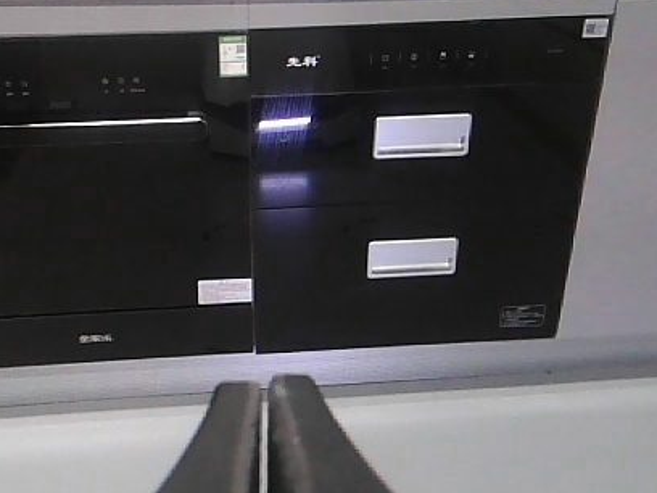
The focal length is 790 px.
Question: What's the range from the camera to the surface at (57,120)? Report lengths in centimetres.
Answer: 124.6 cm.

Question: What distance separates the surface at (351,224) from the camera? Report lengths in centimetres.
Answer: 142.1 cm.

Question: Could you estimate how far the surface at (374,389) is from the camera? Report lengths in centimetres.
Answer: 160.3 cm.

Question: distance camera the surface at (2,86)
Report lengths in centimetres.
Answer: 120.5 cm.

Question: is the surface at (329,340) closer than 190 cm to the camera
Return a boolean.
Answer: True

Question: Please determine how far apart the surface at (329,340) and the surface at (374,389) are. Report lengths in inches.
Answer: 5.9 in.

